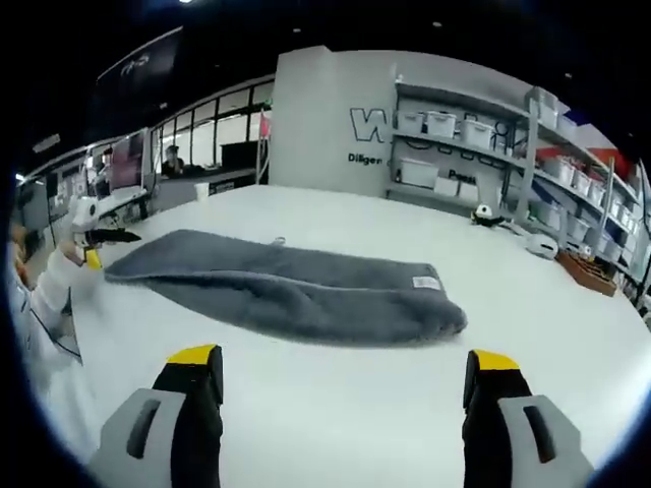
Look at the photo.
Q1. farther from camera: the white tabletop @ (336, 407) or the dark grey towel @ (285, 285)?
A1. The dark grey towel.

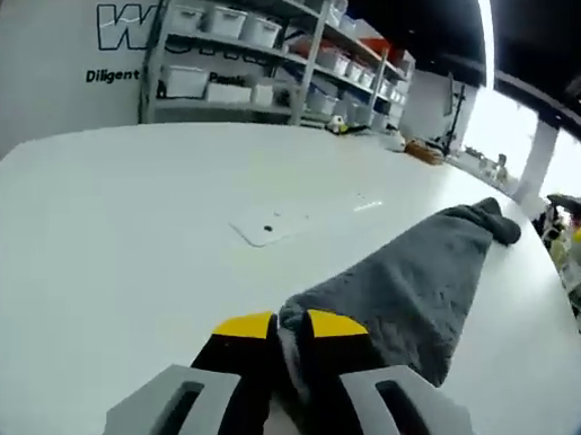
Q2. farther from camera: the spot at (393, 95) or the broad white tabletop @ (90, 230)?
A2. The spot at (393, 95).

